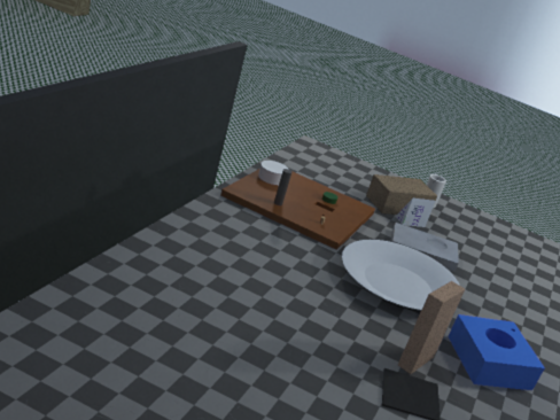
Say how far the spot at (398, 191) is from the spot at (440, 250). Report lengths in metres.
0.151 meters.
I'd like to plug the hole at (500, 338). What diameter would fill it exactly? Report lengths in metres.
0.042 meters.
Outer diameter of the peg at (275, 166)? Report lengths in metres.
0.048 meters.
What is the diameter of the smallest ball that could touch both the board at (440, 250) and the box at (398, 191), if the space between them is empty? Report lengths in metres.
0.059 meters.
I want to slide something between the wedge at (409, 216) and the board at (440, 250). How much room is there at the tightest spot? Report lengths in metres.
0.037 meters.
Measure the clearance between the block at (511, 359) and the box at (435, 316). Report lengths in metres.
0.040 meters.
